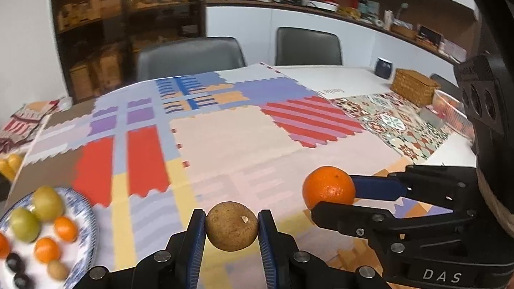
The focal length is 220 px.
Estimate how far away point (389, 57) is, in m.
1.361
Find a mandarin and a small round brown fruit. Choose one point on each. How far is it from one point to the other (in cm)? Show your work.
Mandarin: pixel (329, 187), depth: about 13.9 cm
Small round brown fruit: pixel (231, 231), depth: about 10.9 cm
Gap across the image: about 6.9 cm
Depth gap = 13.9 - 10.9 = 3.0 cm
Total distance = sqrt(gap across the image^2 + depth gap^2) = sqrt(6.9^2 + 3.0^2) = 7.5 cm
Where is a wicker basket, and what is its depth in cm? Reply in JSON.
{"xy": [414, 91], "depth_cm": 56.2}
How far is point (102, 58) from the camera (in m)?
1.014
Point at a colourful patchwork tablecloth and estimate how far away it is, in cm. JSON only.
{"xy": [234, 139], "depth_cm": 36.5}
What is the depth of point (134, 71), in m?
1.083
